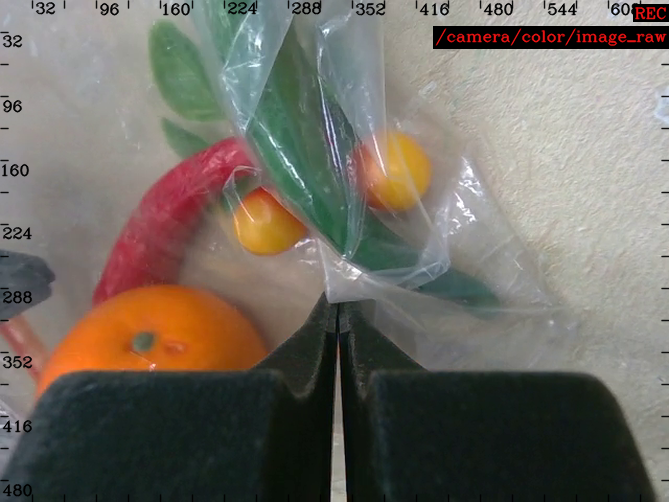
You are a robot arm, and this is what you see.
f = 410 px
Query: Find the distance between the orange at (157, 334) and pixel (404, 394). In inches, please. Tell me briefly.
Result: It comes to 4.6in.
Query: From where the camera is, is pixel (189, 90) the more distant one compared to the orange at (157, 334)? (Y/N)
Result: Y.
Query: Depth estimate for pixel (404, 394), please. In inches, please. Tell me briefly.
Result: That's 1.3in.
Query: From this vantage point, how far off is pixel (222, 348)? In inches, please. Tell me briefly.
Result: Its depth is about 5.3in.
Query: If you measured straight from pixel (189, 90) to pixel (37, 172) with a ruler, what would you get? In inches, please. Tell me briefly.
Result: About 4.5in.
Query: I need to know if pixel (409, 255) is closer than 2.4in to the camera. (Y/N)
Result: N.
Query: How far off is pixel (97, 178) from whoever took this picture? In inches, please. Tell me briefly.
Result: Roughly 7.7in from the viewpoint.
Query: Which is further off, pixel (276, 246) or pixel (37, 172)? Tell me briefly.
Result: Pixel (37, 172) is farther.
